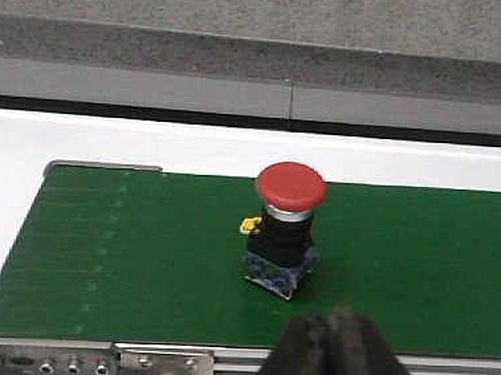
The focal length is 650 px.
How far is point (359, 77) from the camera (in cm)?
59.9
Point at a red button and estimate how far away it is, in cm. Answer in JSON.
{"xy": [290, 186], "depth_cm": 34.4}
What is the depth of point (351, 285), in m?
0.397
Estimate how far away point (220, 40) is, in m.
0.569
